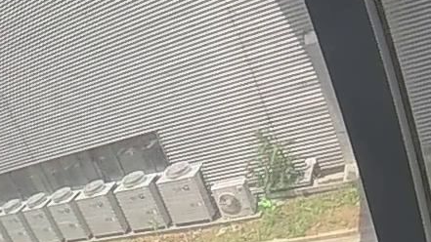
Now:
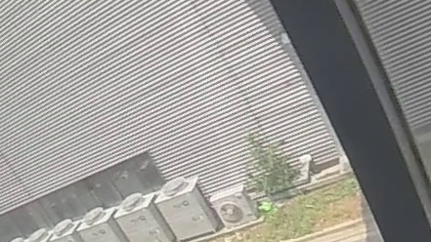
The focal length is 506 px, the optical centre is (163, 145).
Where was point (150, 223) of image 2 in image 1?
[147, 203]
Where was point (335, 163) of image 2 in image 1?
[340, 170]
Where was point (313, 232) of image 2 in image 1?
[307, 235]
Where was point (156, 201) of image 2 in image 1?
[157, 182]
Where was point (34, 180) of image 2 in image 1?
[43, 140]
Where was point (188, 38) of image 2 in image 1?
[214, 22]
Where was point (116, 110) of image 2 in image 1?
[133, 83]
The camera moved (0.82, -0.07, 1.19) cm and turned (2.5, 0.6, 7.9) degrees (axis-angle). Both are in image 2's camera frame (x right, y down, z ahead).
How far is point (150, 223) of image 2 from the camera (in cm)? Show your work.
Match in image 1: (147, 203)
Lens distortion: small
With the camera's turn undone = (147, 203) rotated by (-2.5, -0.6, -7.9) degrees = (151, 227)
Disparity in y = 227 - 223 = 4 px, too small to triangulate
Depth ≈ 91.5 cm
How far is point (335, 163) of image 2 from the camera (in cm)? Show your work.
Match in image 1: (340, 170)
Lens distortion: too large to triangulate
Depth ≈ 74.8 cm
